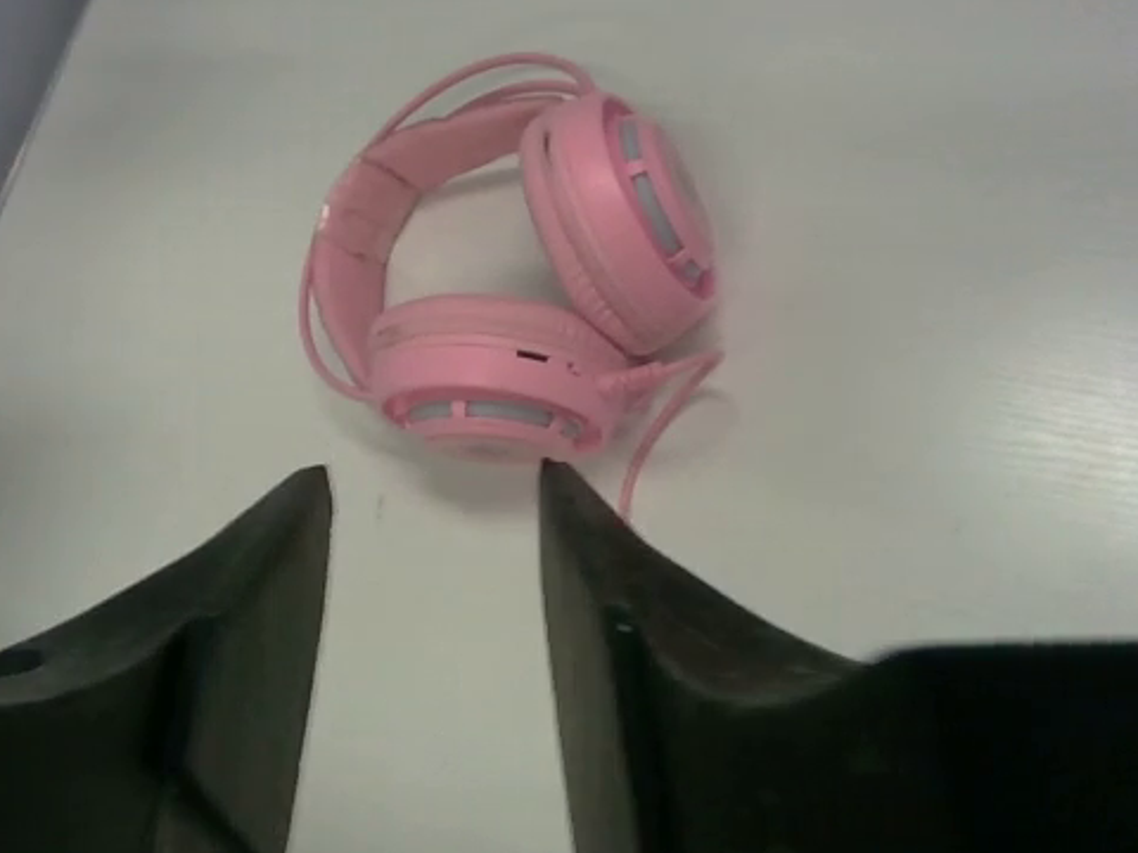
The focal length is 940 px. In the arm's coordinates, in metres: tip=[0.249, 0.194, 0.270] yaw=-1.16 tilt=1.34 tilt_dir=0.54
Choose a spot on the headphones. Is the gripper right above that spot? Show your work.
Headphones: at (487, 375)
Where the gripper would land: (788, 658)
Gap right in the image ≈ -0.067 m
Gap up in the image ≈ 0.090 m
Image right, in the arm's axes = (cos(yaw), sin(yaw)) = (cos(-1.16), sin(-1.16)) = (0.399, -0.917)
Image up, in the arm's axes = (-sin(yaw), cos(yaw)) = (0.917, 0.399)
Move = gap right * image right + gap up * image up = -0.067 * (0.399, -0.917) + 0.090 * (0.917, 0.399) = (0.056, 0.097) m
Target = tip + move = (0.249, 0.194) + (0.056, 0.097) = (0.305, 0.291) m
Distance to move = sqrt(0.056^2 + 0.097^2) = 0.112 m
Lined up (within 0.02 m)? 0.112 >= 0.02, so no
